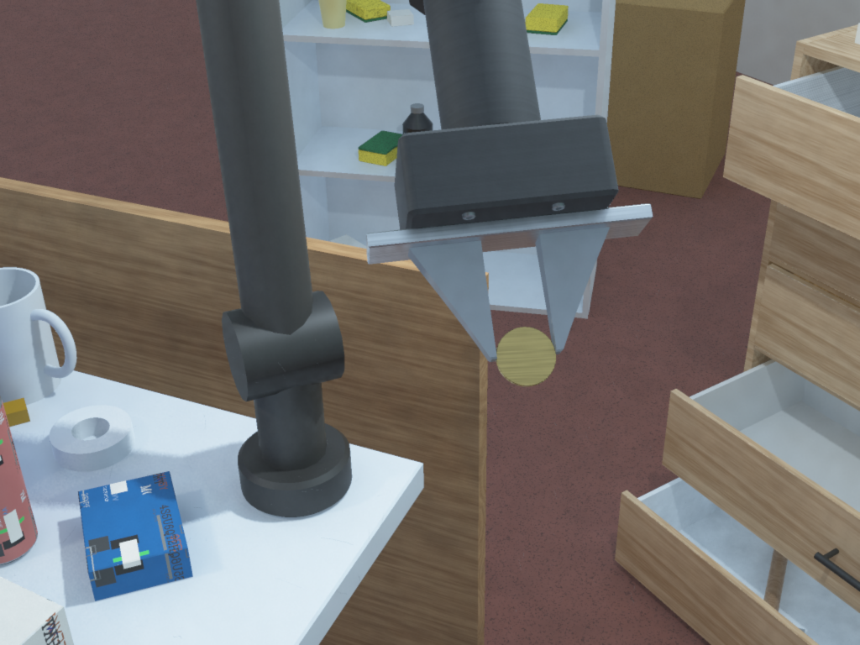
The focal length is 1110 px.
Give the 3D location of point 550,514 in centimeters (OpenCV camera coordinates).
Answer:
(21.6, 34.4, 198.6)

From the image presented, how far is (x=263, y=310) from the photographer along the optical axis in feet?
2.612

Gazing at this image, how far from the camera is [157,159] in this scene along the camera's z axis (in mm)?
3373

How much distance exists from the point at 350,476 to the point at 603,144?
0.535 meters

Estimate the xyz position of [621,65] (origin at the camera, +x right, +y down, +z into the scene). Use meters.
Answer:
(0.513, -0.688, 2.970)

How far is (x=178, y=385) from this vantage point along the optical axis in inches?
45.90

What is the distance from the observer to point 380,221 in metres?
2.827

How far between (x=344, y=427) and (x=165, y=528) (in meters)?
0.301

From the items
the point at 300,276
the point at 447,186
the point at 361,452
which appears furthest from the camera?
the point at 361,452

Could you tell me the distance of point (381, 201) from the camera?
9.173ft

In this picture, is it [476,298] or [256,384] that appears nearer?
[476,298]

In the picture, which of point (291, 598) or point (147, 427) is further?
point (147, 427)

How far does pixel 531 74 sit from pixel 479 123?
3.4 cm

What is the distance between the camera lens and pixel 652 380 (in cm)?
233.3

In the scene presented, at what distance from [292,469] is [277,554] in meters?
0.068

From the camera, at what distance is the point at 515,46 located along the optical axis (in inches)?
17.13

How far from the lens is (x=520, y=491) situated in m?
2.040
